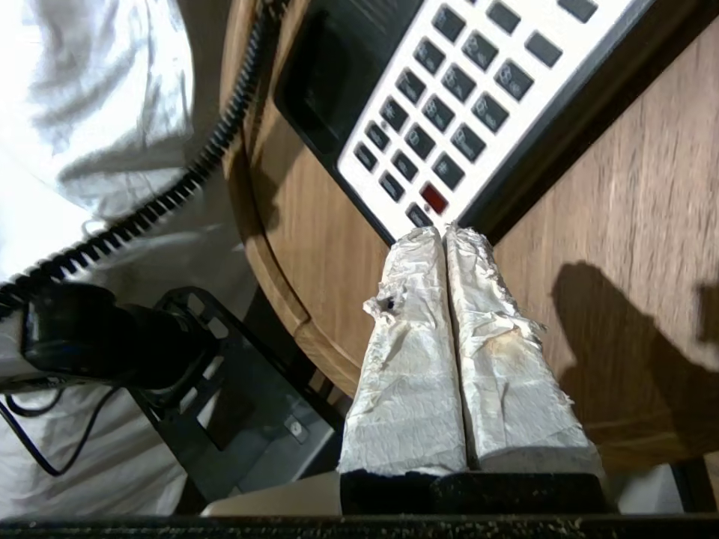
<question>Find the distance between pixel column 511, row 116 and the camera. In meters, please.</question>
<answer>0.185 m</answer>
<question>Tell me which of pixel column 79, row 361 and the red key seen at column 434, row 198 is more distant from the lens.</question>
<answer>pixel column 79, row 361</answer>
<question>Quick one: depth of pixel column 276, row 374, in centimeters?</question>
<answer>51.9 cm</answer>
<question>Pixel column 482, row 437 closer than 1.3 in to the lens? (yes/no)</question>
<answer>no</answer>
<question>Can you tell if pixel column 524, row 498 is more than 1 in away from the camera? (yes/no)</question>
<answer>yes</answer>
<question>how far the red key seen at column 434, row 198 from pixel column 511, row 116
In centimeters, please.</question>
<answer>4.9 cm</answer>
